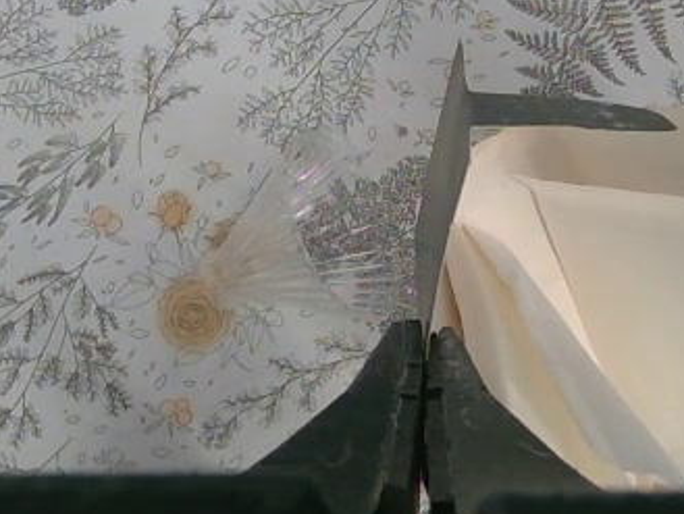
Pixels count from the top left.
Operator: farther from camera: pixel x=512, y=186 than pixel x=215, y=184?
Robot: No.
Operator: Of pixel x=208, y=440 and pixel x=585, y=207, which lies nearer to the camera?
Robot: Pixel x=585, y=207.
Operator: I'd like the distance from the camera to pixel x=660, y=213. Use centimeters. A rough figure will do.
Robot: 21 cm.
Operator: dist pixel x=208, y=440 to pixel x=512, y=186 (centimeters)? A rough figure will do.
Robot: 26 cm.
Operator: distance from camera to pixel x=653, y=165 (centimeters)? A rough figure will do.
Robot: 21 cm.
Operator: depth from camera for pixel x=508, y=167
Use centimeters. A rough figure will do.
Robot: 24 cm.
